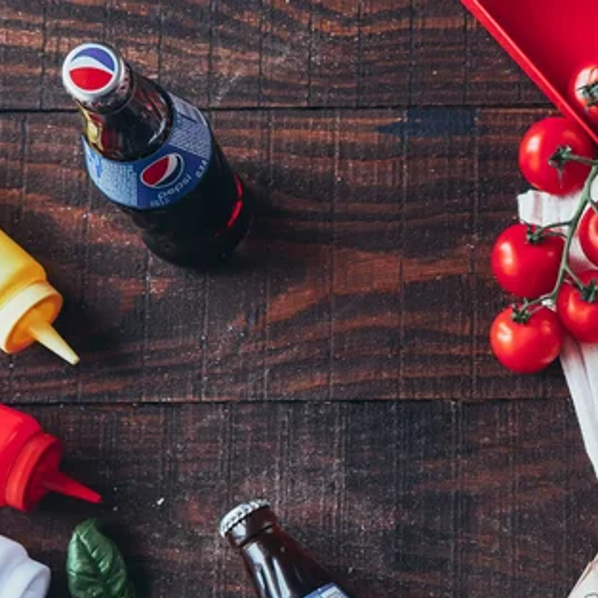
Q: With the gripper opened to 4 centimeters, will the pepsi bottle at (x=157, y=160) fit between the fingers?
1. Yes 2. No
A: 2
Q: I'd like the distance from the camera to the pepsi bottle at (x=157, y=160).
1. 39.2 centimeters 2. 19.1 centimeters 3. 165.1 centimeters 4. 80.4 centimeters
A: 4
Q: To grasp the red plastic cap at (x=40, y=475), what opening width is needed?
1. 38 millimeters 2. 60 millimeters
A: 1
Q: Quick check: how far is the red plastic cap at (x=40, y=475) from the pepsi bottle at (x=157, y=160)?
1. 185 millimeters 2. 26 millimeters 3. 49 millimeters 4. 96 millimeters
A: 1
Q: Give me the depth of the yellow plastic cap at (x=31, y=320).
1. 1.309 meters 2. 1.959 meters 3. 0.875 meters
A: 3
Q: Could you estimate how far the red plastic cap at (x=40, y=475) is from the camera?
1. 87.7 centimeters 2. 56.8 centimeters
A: 1
